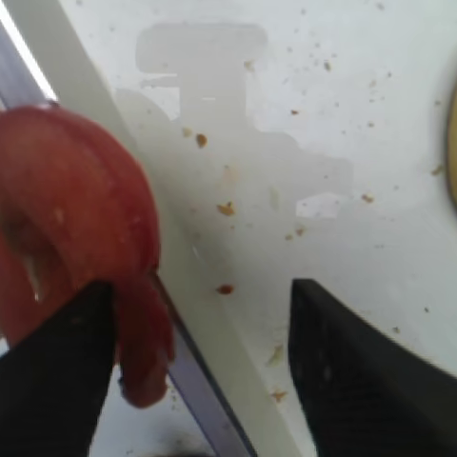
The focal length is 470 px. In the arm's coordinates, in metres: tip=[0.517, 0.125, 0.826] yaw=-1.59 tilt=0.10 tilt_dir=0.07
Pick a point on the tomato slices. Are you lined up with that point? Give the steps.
Tomato slices: at (49, 224)
Spot straight below the gripper: (201, 252)
Gap right in the image ~ -0.038 m
Gap up in the image ~ 0.023 m
Image right, in the arm's axes = (cos(yaw), sin(yaw)) = (cos(-1.59), sin(-1.59)) = (-0.019, -1.000)
Image up, in the arm's axes = (-sin(yaw), cos(yaw)) = (1.000, -0.019)
Move = gap right * image right + gap up * image up = -0.038 * (-0.019, -1.000) + 0.023 * (1.000, -0.019) = (0.024, 0.038) m
Target = tip + move = (0.517, 0.125) + (0.024, 0.038) = (0.541, 0.163) m
Length of the move = sqrt(0.024**2 + 0.038**2) = 0.045 m
Lined up (within 0.02 m)? 0.045 >= 0.02, so no
